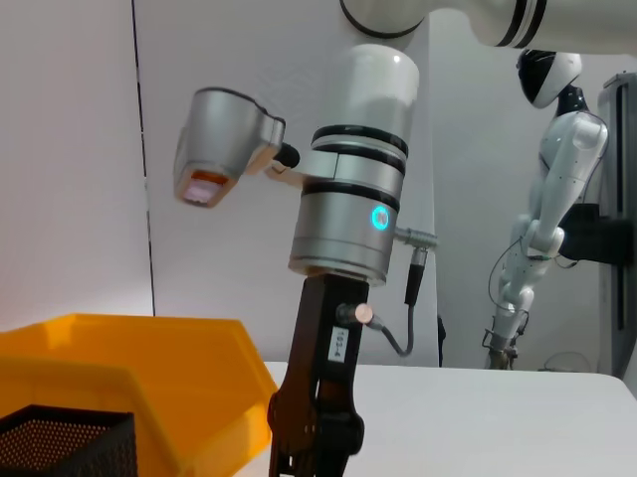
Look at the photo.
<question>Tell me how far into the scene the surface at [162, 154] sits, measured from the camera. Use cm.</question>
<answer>About 85.8 cm</answer>
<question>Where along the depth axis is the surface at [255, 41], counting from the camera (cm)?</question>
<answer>About 82.0 cm</answer>
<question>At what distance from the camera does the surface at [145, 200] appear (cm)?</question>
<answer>About 86.6 cm</answer>
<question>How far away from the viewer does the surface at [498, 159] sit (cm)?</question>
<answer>About 263.0 cm</answer>
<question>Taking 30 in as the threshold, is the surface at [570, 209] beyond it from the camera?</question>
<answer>Yes</answer>
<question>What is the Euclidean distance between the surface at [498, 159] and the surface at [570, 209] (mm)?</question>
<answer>About 792 mm</answer>
